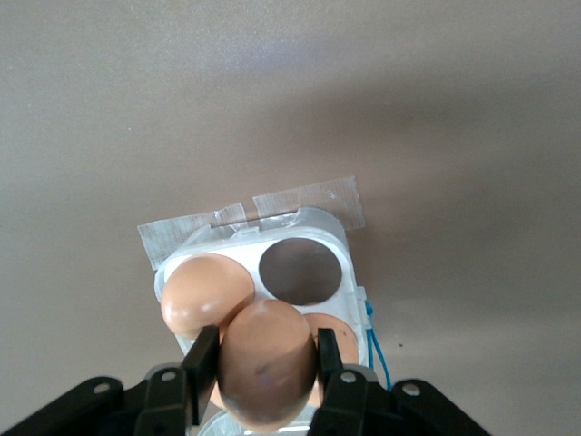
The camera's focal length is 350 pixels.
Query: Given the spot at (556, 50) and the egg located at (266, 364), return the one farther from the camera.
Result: the spot at (556, 50)
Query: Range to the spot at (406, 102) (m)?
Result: around 0.171 meters
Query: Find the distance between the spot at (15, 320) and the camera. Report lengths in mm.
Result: around 251 millimeters
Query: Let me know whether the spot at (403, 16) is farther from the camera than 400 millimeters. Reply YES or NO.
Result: NO
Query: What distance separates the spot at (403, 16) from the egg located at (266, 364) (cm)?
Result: around 16.0 centimeters
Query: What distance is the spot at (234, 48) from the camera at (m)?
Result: around 0.169 meters
